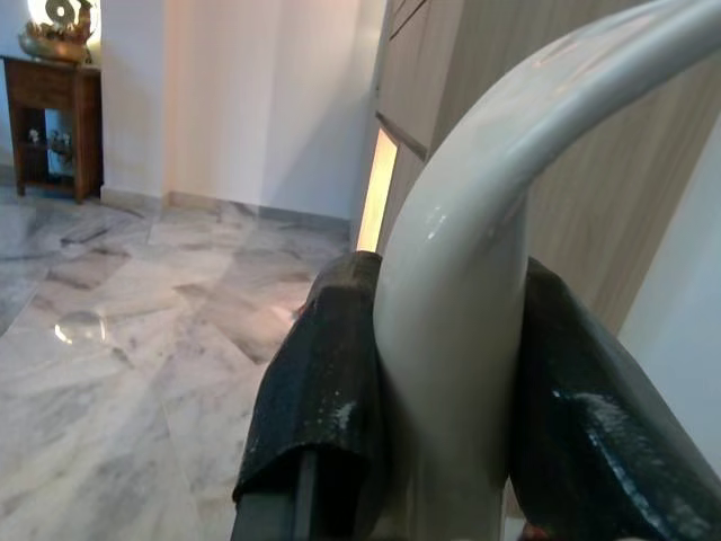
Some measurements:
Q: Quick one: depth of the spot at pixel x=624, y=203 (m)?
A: 0.812 meters.
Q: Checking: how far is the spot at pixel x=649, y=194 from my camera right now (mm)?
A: 808 millimeters.
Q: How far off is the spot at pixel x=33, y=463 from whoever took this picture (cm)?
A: 99.6 centimeters.
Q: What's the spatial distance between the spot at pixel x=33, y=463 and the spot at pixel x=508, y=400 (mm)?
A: 1261 millimeters.
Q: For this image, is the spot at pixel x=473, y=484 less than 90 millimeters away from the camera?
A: Yep.
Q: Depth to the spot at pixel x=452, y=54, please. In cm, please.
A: 73.3 centimeters.
